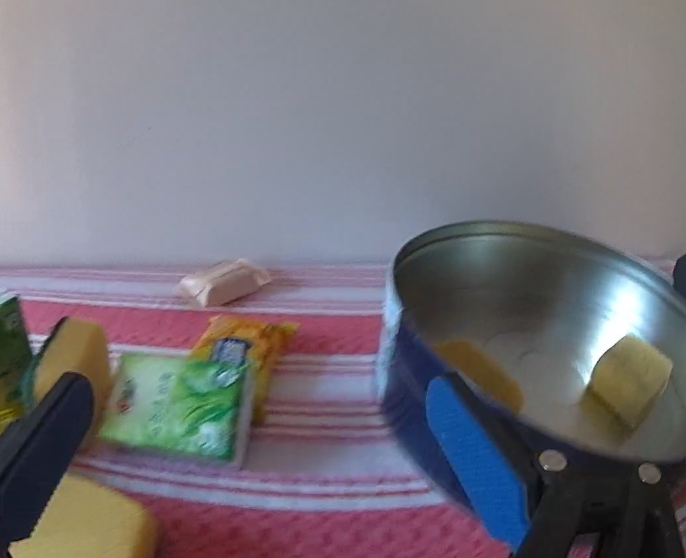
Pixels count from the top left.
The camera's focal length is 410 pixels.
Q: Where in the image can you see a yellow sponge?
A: [87, 549]
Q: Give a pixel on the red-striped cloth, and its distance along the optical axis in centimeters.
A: [304, 535], 14.5 centimeters
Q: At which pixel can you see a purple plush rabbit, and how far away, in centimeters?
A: I can't tell, because I don't see any purple plush rabbit.
